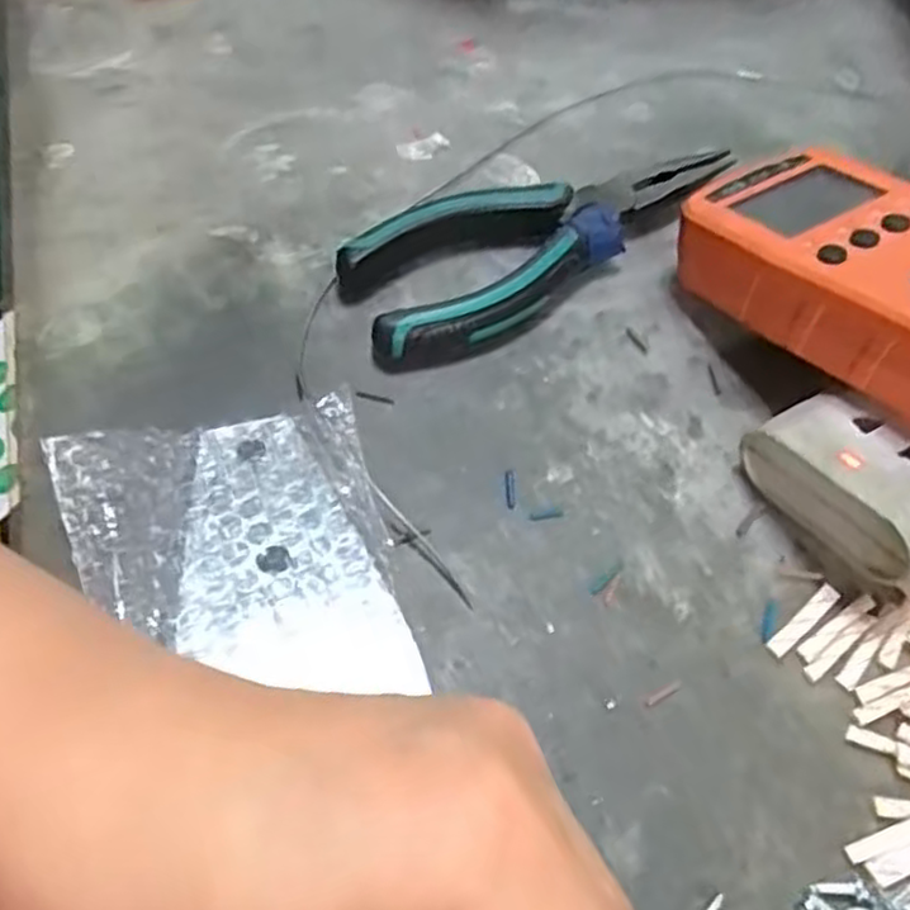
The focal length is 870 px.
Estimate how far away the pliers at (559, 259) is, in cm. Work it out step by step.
Edges: (370, 334), (732, 154)
Real size across the line of sight ≈ 14.8 cm
Size in the image = sqrt((732 - 370)^2 + (334 - 154)^2) = 404 px
Depth = focal length * real size / size in the image = 870 * 14.8 / 404 = 31.9 cm
